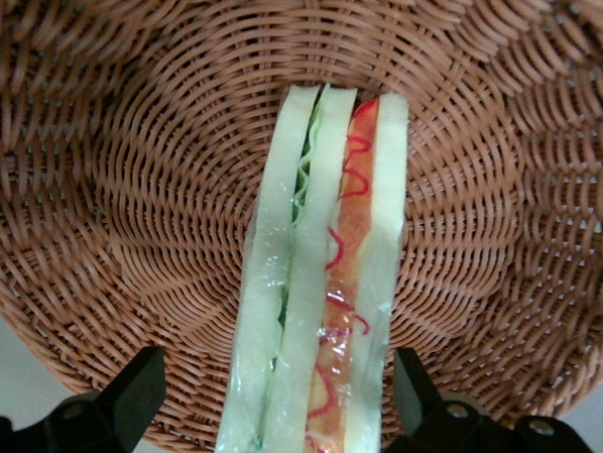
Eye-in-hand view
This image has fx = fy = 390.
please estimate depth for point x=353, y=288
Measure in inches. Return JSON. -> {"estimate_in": 5.1}
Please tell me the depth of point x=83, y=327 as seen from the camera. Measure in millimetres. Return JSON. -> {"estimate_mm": 213}
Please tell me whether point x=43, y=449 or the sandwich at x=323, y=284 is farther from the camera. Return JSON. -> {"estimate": "sandwich at x=323, y=284"}
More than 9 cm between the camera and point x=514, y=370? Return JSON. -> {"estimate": true}
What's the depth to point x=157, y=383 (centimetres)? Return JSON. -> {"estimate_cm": 14.3}
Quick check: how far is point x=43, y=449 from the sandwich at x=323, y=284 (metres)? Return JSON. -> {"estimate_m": 0.085}
